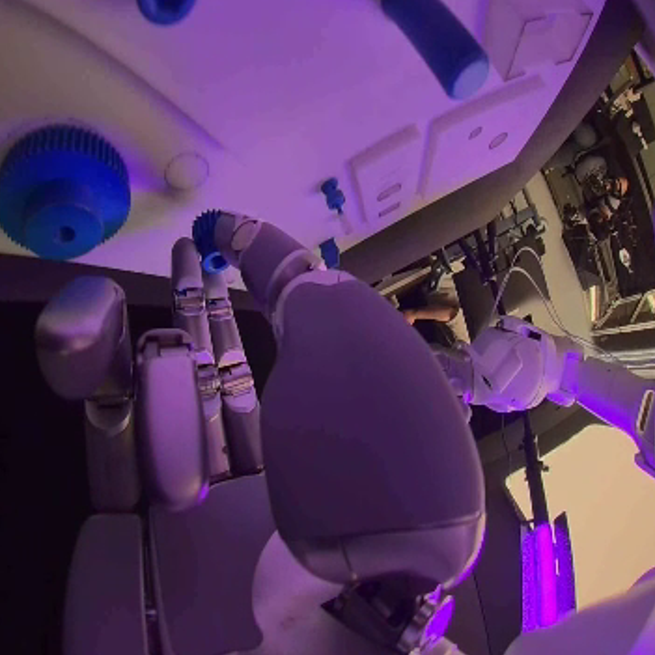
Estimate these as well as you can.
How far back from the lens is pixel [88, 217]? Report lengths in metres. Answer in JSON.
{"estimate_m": 0.064}

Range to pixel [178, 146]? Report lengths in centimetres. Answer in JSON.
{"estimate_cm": 8.8}

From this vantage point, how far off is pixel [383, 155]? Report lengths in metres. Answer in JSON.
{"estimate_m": 0.160}

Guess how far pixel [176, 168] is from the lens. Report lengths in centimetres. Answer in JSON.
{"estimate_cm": 9.9}

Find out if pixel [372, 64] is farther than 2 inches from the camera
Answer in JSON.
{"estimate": true}

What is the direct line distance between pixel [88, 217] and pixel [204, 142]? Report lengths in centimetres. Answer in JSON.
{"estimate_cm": 5.9}

